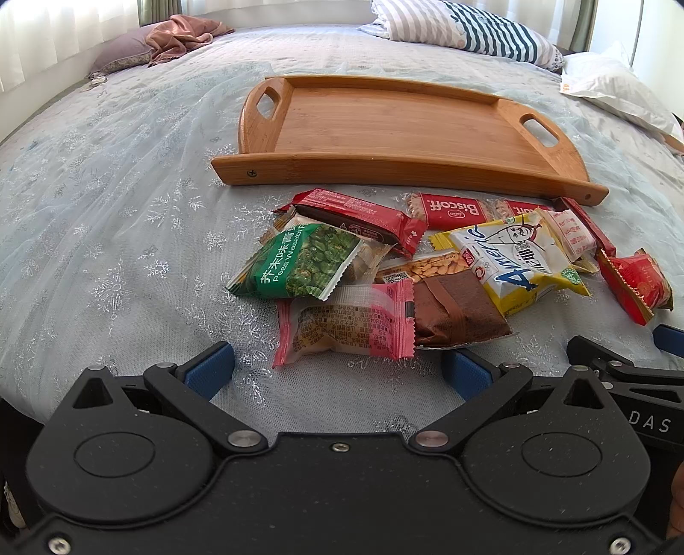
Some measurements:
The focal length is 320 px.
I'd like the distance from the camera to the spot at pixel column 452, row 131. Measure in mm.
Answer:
319 millimetres.
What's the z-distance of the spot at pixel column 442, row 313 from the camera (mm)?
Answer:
143 millimetres.
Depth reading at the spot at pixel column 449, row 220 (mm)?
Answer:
209 millimetres.
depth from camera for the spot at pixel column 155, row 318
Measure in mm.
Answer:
153 millimetres.
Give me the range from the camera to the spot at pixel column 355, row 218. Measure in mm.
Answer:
189 millimetres.
